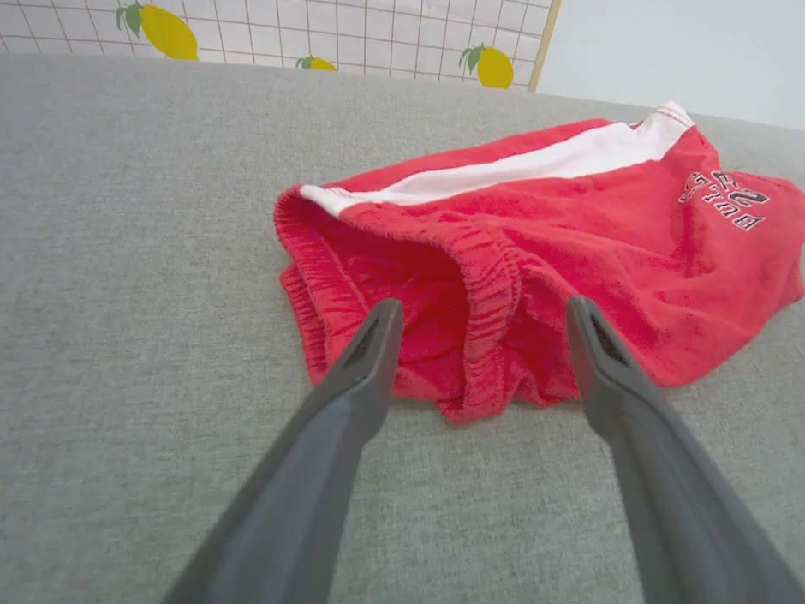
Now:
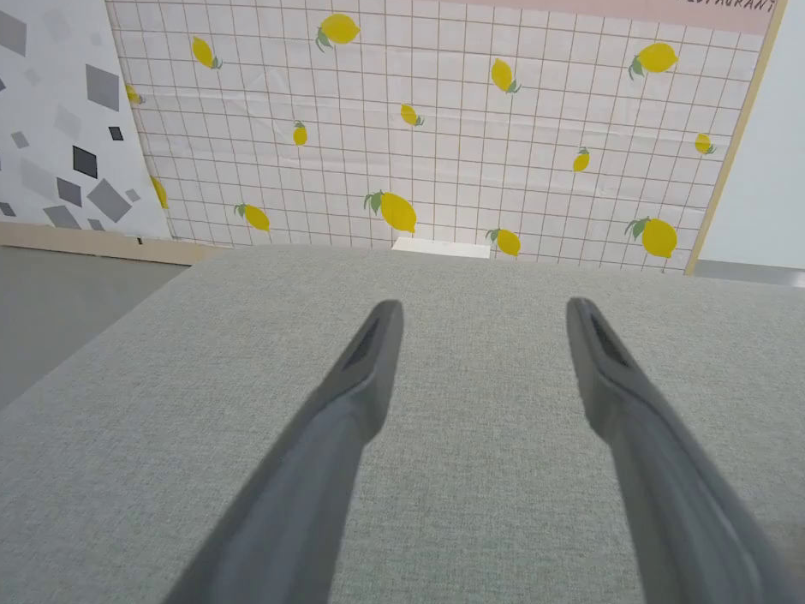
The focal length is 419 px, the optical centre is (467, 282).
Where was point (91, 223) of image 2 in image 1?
out of view
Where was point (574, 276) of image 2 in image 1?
[354, 79]
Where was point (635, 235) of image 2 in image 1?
[470, 66]
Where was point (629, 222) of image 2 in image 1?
[463, 50]
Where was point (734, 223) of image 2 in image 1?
[572, 59]
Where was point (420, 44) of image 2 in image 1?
out of view
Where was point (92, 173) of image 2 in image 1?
out of view
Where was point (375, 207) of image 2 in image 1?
[135, 27]
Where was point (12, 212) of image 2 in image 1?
out of view
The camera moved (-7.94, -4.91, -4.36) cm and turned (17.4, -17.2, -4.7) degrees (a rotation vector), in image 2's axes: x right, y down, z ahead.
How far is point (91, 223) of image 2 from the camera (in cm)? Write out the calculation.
Match in image 1: out of view, so can't triangulate
Depth ≈ 100.7 cm
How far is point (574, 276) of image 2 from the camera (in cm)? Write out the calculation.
Match in image 1: (354, 79)
Lens distortion: small
Without the rotation = (354, 79) rotated by (-17.4, 17.2, 4.7) degrees = (497, 221)
Parallax in x = 497 - 574 = -77 px
Pixels from centre = 497 - 467 = 30 px
Depth = (focal length · move right - pixels from centre · move ahead) / parallax = (419 · (-7.94) - 30 · (-4.36)) / (-77) = (-3326.86 - (-130.8)) / (-77) = -3196.06 / (-77) = 41.5 cm
